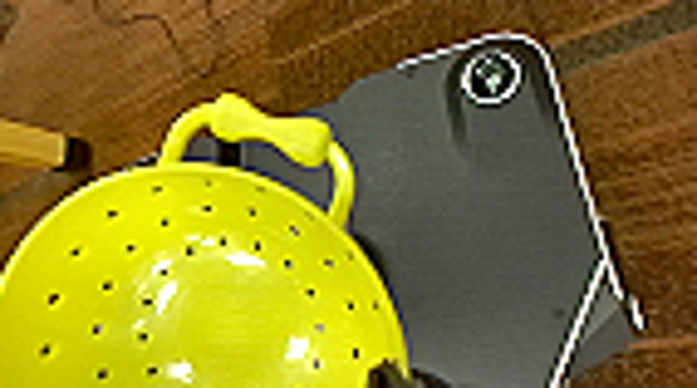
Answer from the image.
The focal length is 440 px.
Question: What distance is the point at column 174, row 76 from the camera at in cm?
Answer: Measured from the camera, the point at column 174, row 76 is 102.6 centimetres away.

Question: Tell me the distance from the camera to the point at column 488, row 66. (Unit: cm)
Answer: The point at column 488, row 66 appears at a camera distance of 44.8 centimetres.

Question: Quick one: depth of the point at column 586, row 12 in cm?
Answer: Judging by eye, the point at column 586, row 12 is 67.0 centimetres from the camera.

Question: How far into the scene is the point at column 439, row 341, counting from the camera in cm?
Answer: The scene depth at the point at column 439, row 341 is 43.3 centimetres.

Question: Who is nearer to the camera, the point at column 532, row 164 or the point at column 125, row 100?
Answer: Of the point at column 532, row 164 and the point at column 125, row 100, the one in front from the camera's view is the point at column 532, row 164.

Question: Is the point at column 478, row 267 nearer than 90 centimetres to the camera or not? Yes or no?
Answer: yes

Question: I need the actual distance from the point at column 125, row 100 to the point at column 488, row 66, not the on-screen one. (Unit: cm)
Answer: The distance from the point at column 125, row 100 to the point at column 488, row 66 is 95.3 centimetres.

